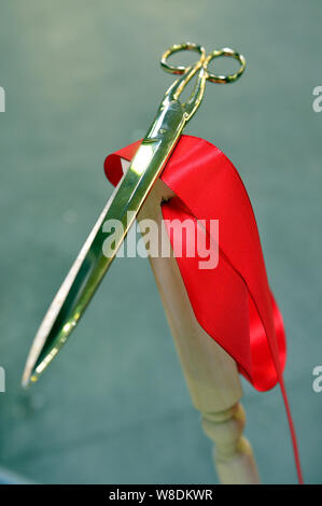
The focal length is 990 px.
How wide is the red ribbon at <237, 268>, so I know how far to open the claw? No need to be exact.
roughly 6 cm
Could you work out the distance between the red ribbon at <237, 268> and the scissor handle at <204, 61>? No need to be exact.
roughly 18 cm
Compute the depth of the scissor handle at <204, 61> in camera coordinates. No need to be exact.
roughly 75 cm
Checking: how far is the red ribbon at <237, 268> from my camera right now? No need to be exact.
roughly 66 cm
